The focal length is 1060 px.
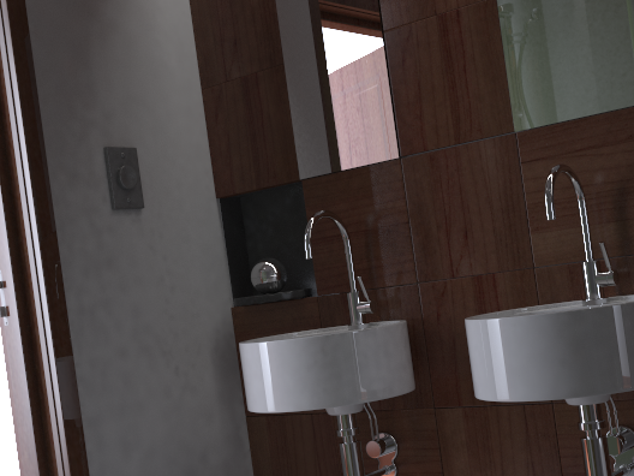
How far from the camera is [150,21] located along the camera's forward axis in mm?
2967

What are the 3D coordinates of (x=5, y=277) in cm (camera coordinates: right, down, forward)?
(-76, 10, 257)

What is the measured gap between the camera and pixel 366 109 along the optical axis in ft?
9.05

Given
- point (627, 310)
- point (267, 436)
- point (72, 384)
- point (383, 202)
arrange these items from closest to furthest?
point (627, 310) < point (72, 384) < point (383, 202) < point (267, 436)

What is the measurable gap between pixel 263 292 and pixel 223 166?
0.39m

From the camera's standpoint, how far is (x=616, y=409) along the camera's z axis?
93.0 inches

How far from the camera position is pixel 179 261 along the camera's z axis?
2.92m

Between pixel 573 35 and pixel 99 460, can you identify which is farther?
pixel 99 460

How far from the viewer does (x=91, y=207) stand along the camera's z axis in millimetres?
2693

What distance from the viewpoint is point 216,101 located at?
121 inches

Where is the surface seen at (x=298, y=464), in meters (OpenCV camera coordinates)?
(-0.05, 0.63, 2.94)

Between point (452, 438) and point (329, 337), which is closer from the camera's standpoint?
point (329, 337)

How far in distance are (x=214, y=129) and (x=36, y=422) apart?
1.00 metres

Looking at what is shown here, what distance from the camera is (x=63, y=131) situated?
8.70 ft

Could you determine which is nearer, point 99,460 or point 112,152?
point 99,460

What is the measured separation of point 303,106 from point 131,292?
2.22ft

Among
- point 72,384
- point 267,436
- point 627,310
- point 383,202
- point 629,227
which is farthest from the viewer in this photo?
point 267,436

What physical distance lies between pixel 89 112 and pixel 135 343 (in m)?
0.61

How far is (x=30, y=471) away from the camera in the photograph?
255 centimetres

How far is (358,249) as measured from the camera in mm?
2797

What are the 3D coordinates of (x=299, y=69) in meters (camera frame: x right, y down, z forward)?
(-0.05, -0.45, 2.88)

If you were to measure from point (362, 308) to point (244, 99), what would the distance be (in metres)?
0.71

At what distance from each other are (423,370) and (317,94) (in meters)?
0.78
